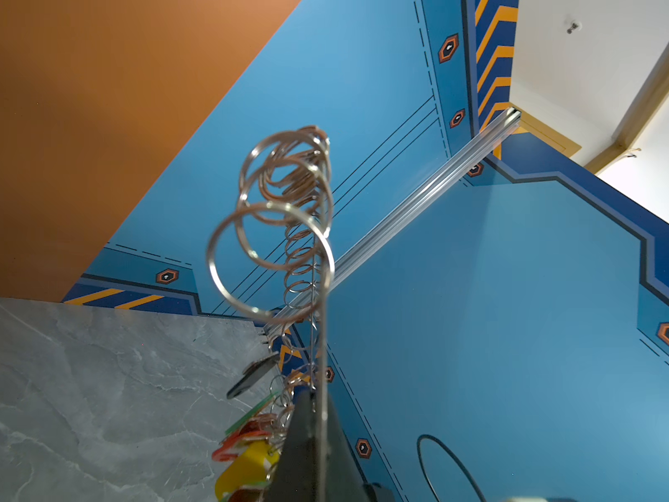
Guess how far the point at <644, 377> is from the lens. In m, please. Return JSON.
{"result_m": 0.581}

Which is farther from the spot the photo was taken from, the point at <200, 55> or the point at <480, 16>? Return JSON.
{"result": "point at <480, 16>"}

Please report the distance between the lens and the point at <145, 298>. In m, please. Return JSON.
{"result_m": 0.570}

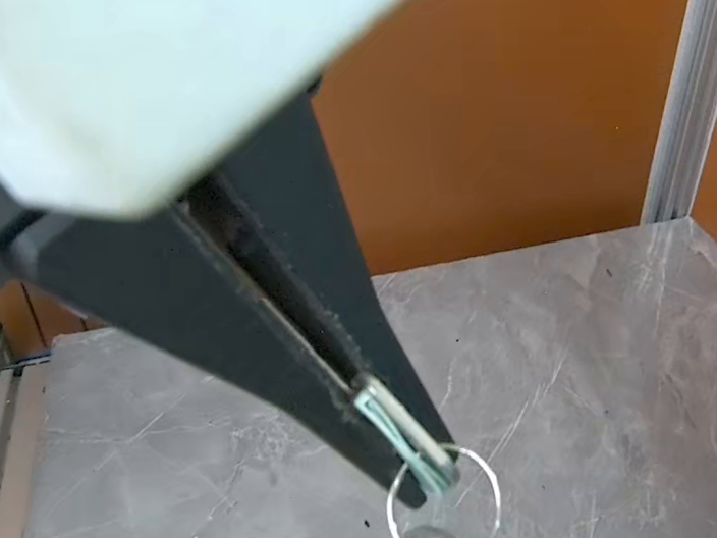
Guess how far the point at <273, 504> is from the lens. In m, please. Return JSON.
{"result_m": 0.534}

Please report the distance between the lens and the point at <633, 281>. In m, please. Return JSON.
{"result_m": 0.706}

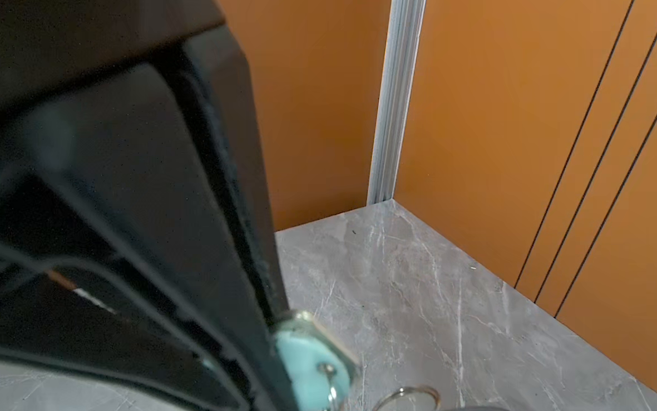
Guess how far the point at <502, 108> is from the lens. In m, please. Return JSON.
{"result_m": 0.576}

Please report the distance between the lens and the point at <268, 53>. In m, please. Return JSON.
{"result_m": 0.595}

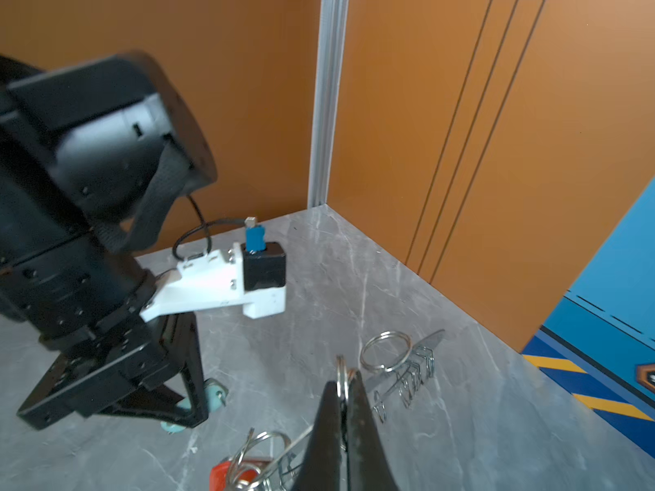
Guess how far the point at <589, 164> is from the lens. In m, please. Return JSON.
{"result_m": 0.353}

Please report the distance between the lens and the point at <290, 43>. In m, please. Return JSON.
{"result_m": 0.594}

